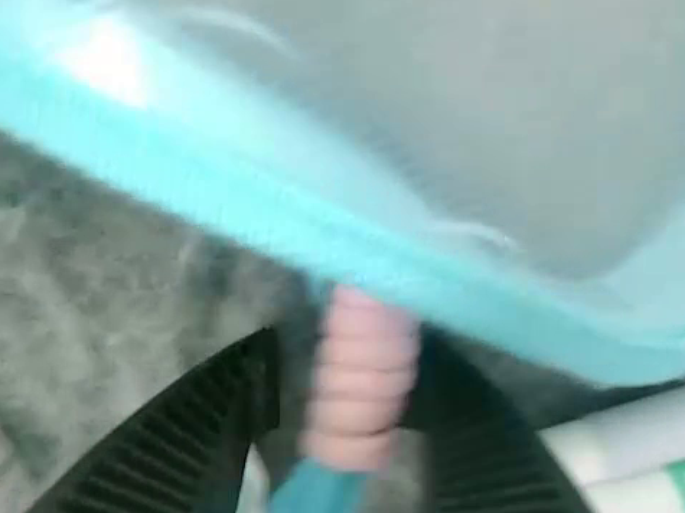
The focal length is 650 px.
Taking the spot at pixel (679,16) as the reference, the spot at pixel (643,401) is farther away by 0.9in.
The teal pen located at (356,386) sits 4.1in from the camera.
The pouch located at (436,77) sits 4.0in from the camera.
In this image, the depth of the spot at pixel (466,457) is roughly 3.8in.
